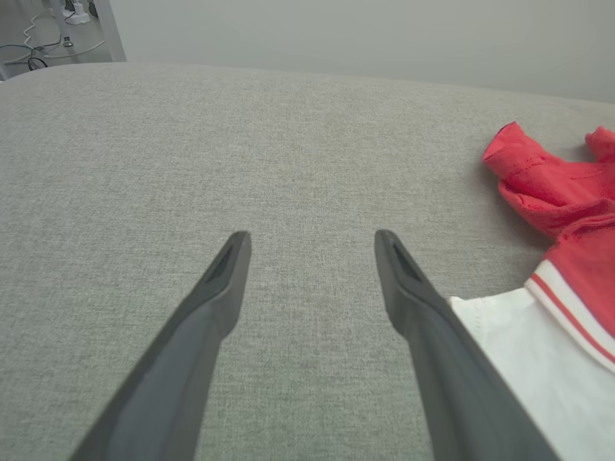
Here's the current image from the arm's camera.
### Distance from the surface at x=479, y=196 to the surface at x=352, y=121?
about 12.2 cm

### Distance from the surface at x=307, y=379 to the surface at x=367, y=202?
about 11.8 cm

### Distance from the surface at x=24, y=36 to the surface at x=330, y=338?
about 190.1 cm

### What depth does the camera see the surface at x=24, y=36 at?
about 125.3 cm

